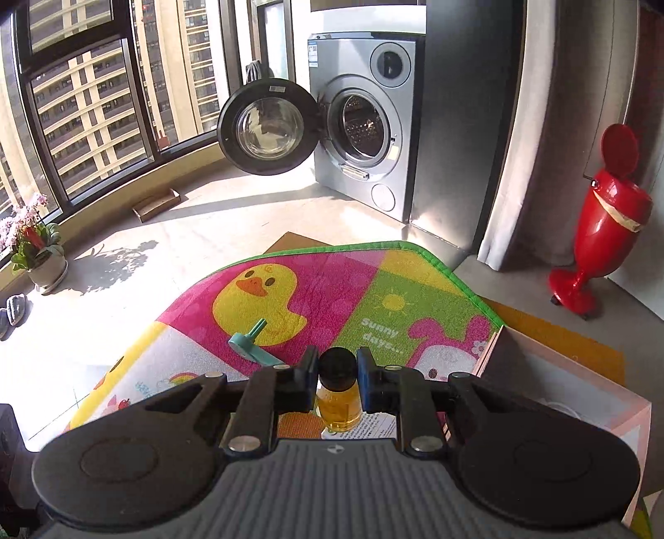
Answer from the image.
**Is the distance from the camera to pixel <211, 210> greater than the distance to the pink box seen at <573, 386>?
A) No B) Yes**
B)

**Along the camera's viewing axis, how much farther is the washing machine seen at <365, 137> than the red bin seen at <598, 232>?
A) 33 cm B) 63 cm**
B)

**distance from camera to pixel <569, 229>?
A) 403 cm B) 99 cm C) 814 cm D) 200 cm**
B)

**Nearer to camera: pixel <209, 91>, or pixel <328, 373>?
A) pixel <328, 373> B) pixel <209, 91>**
A)

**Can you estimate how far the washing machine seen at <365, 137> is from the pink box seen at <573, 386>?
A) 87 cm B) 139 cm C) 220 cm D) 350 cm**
B)

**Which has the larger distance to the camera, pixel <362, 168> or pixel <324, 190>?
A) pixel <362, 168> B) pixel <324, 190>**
B)

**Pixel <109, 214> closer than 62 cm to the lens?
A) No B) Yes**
A)

